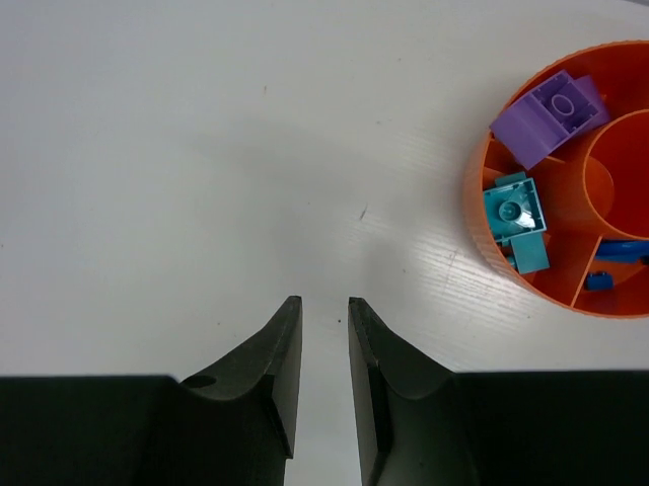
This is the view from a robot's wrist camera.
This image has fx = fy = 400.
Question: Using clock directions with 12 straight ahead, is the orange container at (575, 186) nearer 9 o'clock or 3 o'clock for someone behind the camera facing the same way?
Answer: 3 o'clock.

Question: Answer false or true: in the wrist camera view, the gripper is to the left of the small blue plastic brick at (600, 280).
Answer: True.

